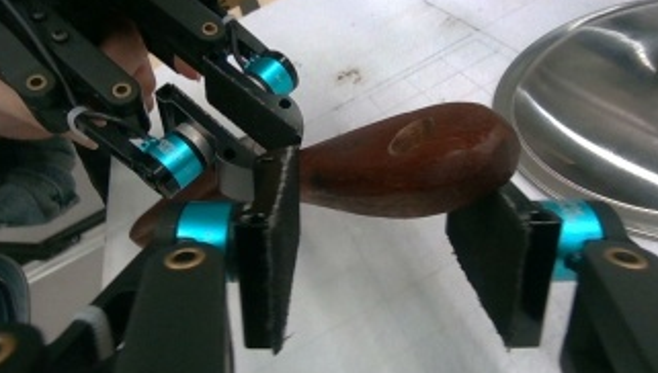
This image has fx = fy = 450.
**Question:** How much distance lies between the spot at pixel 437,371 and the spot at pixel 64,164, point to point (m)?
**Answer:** about 0.245 m

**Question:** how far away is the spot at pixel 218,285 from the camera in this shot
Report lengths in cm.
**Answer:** about 6.2 cm

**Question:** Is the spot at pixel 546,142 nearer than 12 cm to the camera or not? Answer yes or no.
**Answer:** no

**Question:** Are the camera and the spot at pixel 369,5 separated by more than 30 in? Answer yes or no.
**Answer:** no

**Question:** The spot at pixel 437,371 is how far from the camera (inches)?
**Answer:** about 5.7 in

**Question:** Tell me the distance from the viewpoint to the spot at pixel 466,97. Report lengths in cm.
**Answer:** about 22.4 cm

